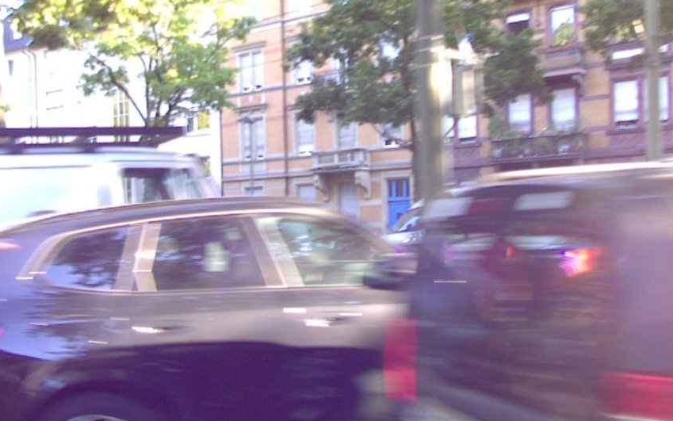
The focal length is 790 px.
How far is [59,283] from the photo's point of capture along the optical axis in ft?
12.2

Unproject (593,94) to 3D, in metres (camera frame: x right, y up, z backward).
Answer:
(10.55, 4.61, -33.77)

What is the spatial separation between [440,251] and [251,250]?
1.46m

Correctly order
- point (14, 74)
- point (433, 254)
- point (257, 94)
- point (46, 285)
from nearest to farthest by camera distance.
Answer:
point (433, 254) → point (46, 285) → point (257, 94) → point (14, 74)

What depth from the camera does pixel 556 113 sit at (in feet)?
114

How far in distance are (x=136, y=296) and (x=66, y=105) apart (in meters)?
51.7

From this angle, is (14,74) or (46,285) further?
(14,74)

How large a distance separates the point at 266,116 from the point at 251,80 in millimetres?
2356

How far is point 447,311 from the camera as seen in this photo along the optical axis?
313 centimetres

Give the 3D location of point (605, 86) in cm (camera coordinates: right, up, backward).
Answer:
(1091, 492, -3349)

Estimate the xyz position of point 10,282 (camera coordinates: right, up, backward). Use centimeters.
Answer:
(-156, -34, -368)

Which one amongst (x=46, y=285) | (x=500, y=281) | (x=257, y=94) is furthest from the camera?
(x=257, y=94)

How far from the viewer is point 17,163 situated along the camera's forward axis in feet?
19.7

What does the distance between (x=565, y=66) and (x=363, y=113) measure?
15.4 m

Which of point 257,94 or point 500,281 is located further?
point 257,94

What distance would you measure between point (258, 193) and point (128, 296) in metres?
1.17

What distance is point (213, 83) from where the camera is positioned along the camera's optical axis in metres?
25.6

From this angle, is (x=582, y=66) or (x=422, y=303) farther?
(x=582, y=66)

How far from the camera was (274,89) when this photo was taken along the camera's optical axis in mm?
42532

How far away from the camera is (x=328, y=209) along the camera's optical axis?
448 cm

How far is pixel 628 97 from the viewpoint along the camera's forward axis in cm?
3315

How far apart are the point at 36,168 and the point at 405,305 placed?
3.94 metres

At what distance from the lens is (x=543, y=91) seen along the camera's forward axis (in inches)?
999
